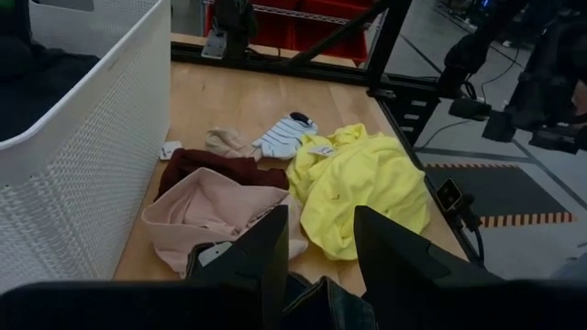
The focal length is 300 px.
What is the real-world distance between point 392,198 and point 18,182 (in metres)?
0.37

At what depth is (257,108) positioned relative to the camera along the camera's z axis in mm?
625

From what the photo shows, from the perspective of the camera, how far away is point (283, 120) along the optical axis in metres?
0.59

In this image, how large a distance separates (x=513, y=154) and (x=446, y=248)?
2468 mm

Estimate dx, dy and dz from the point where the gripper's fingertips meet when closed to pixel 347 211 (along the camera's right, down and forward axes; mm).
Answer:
(55, 36, 266)

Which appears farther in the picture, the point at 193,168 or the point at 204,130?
the point at 204,130

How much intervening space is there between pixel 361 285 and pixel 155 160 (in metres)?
0.34

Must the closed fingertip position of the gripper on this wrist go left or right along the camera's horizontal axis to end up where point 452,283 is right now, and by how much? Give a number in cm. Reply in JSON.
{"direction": "right", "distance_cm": 2.0}

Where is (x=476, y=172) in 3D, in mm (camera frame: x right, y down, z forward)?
(1267, 36, 2063)

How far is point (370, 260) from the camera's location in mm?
89

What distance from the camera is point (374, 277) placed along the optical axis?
0.284ft

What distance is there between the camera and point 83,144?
20.4 centimetres

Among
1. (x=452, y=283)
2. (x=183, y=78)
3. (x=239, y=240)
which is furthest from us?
(x=183, y=78)

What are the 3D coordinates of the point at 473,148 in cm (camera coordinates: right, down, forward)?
(140.0, -14.6, 231.5)

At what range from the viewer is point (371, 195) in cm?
38.8

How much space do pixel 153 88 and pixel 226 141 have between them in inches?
5.20

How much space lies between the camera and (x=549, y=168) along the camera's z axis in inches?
90.61

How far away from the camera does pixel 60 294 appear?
0.04m

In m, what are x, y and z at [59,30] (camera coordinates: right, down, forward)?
(-0.336, -0.195, 0.417)

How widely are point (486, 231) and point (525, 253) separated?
20.8cm

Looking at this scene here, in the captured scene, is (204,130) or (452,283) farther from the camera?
(204,130)

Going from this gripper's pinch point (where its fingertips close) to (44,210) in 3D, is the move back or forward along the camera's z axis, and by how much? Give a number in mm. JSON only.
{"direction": "forward", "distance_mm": 68}

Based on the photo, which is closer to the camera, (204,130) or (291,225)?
(291,225)

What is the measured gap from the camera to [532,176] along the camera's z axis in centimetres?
217.0

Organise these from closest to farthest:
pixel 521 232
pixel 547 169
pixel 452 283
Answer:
pixel 452 283 → pixel 521 232 → pixel 547 169

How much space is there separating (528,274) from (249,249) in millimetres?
1931

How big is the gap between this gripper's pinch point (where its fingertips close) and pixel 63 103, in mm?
170
